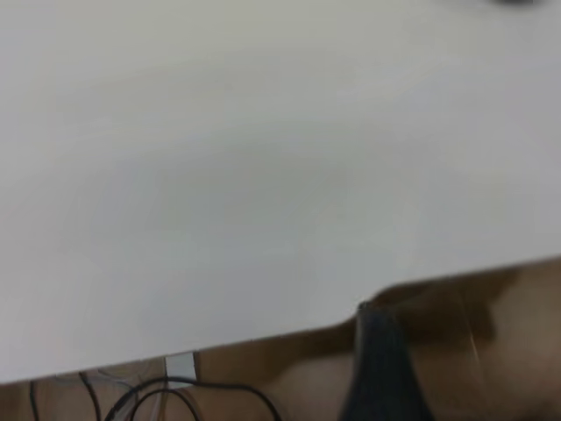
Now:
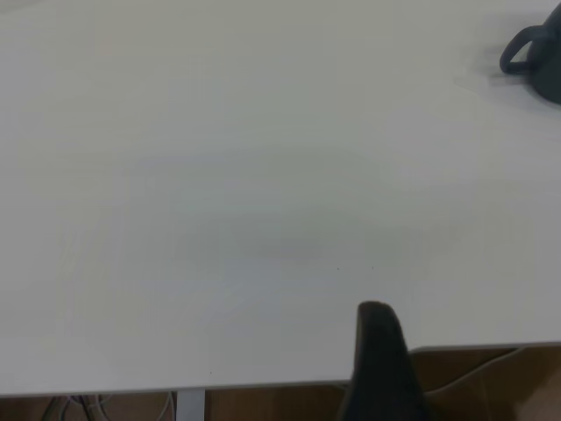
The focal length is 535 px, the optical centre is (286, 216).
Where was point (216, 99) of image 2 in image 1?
[151, 44]
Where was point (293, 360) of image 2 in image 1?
[268, 316]
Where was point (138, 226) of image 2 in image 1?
[87, 196]
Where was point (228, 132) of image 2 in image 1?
[170, 80]
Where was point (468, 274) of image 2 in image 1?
[435, 207]
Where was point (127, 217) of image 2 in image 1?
[74, 188]
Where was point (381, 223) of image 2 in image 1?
[343, 163]
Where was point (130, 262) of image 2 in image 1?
[84, 236]
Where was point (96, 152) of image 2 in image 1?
[28, 119]
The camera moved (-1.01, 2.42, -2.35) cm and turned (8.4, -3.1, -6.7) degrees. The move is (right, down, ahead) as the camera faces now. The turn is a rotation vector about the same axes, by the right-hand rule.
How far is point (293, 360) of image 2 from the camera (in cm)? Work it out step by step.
In image 1: (268, 316)
Lens distortion: small
Without the rotation = (268, 316) rotated by (-8.4, 3.1, 6.7) degrees = (280, 399)
Shift in y = 399 − 360 = 39 px
Pixels from centre = 399 − 216 = 183 px
Depth = (focal length × move down − pixels from centre × move ahead) ÷ shift = (535 × 2.42 − 183 × (-2.35)) ÷ 39 = (1294.7 − (-430.05)) ÷ 39 = 1724.75 ÷ 39 = 44.2 cm
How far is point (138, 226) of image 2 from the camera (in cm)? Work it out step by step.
In image 1: (87, 196)
Lens distortion: small
Without the rotation = (87, 196) rotated by (-8.4, 3.1, 6.7) degrees = (118, 253)
Shift in y = 253 − 226 = 27 px
Pixels from centre = 253 − 216 = 37 px
Depth = (focal length × move down − pixels from centre × move ahead) ÷ shift = (535 × 2.42 − 37 × (-2.35)) ÷ 27 = (1294.7 − (-86.95)) ÷ 27 = 1381.65 ÷ 27 = 51.2 cm
